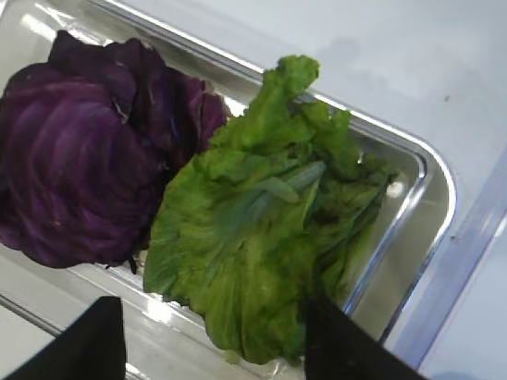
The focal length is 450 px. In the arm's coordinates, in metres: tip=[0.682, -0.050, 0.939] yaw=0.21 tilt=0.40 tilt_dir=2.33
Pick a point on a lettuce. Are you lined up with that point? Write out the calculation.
Lettuce: pixel (265, 227)
Spot straight below the gripper: (253, 277)
Error right in the picture ≈ 0.006 m
Error up in the picture ≈ 0.021 m
Picture right, in the arm's axes = (cos(yaw), sin(yaw)) = (cos(0.21), sin(0.21)) = (0.978, 0.208)
Picture up, in the arm's axes = (-sin(yaw), cos(yaw)) = (-0.208, 0.978)
Move = error right · picture right + error up · picture up = 0.006 · (0.978, 0.208) + 0.021 · (-0.208, 0.978) = (0.001, 0.022) m
Target = tip + move = (0.682, -0.050) + (0.001, 0.022) = (0.683, -0.028) m
Length of the move = √(0.001² + 0.022²) = 0.022 m
Lined up (within 0.02 m)? 0.022 ≥ 0.02, so no
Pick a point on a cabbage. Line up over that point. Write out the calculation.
Cabbage: pixel (70, 153)
Spot straight below the gripper: (253, 277)
Error right in the picture ≈ -0.078 m
Error up in the picture ≈ 0.052 m
Picture right, in the arm's axes = (cos(yaw), sin(yaw)) = (cos(0.21), sin(0.21)) = (0.978, 0.208)
Picture up, in the arm's axes = (-sin(yaw), cos(yaw)) = (-0.208, 0.978)
Move = error right · picture right + error up · picture up = -0.078 · (0.978, 0.208) + 0.052 · (-0.208, 0.978) = (-0.087, 0.035) m
Target = tip + move = (0.682, -0.050) + (-0.087, 0.035) = (0.595, -0.015) m
Length of the move = √((-0.087)² + 0.035²) = 0.094 m
Lined up before the move (within 0.02 m)? 0.094 ≥ 0.02, so no
